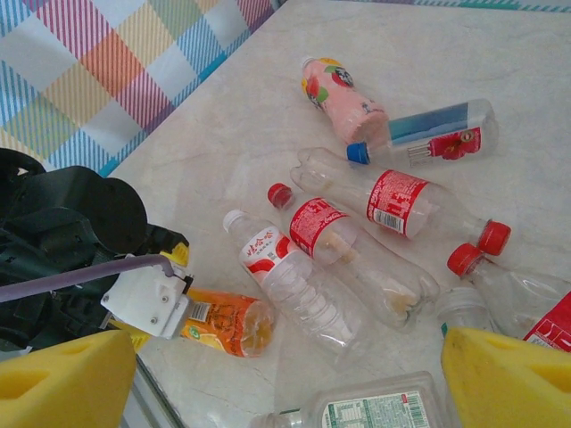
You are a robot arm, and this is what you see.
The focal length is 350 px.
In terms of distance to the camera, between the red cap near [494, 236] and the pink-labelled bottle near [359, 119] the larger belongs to the pink-labelled bottle.
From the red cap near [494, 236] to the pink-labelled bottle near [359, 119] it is 8 in.
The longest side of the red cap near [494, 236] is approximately 1 in.
